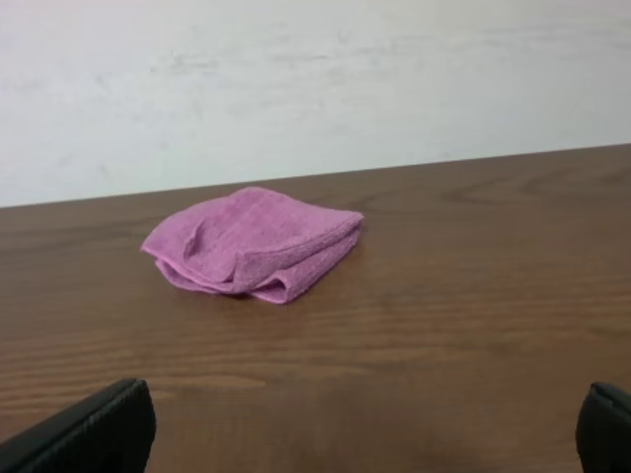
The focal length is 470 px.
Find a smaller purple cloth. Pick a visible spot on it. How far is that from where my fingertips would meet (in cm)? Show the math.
Where the fingertips would meet: pixel (355, 403), depth ~ 9.5 cm
Smaller purple cloth: pixel (273, 257), depth ~ 39.1 cm
Forward = object depth - fingertip depth = 39.1 - 9.5 = 29.6 cm
Right of the fingertips ~ -7.2 cm
Down from the fingertips ~ -1.8 cm
Straight-line distance = sqrt(forward**2 + right**2 + down**2) = sqrt(29.6**2 + (-7.2)**2 + (-1.8)**2) = 30.5 cm
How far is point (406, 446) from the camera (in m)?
0.28
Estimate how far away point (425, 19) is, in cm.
58.5
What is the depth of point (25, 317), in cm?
40.3
